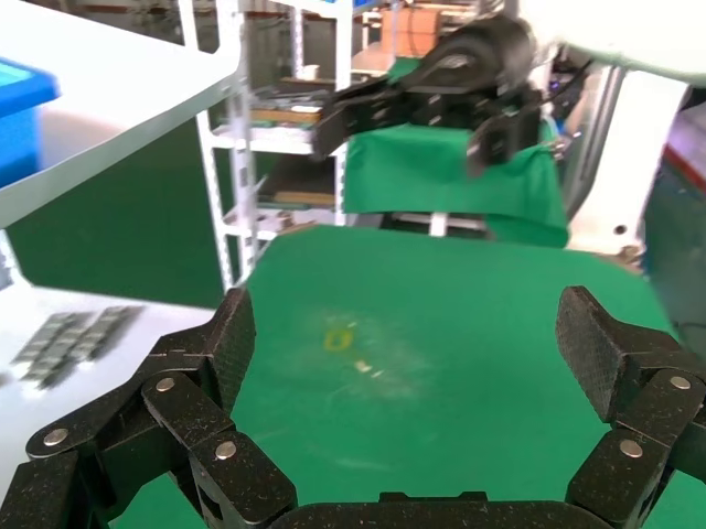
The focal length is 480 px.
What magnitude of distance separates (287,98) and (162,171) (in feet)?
4.980

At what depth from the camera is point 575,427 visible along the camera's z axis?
1.546ft

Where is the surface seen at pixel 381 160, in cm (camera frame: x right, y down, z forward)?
(7.8, -28.5, 131.8)

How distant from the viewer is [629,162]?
1584 millimetres

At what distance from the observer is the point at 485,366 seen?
21.13 inches

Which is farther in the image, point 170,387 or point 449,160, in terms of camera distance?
point 449,160

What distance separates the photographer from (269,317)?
1.944 feet

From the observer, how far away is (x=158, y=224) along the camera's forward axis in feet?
7.486

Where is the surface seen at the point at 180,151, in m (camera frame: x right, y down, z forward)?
(-1.065, -0.699, 3.008)

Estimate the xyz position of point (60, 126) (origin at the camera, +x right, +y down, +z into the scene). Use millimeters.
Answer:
(-250, -118, 418)

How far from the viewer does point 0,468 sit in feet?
1.632

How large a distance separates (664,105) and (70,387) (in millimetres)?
1726

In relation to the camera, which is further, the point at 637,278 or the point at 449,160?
the point at 449,160

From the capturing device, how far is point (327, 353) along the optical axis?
1.791 feet

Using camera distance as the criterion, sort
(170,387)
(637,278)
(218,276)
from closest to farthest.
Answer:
(170,387) → (637,278) → (218,276)

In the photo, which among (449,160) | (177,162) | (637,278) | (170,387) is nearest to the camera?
(170,387)

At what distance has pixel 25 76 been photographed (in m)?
0.310

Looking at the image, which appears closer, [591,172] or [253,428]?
[253,428]

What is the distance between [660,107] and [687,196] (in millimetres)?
1900

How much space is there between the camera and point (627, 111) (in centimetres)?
151.3

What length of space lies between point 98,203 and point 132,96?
221.0 centimetres

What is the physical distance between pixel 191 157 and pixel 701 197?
320.9 centimetres

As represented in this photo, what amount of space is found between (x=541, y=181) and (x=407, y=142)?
0.357m
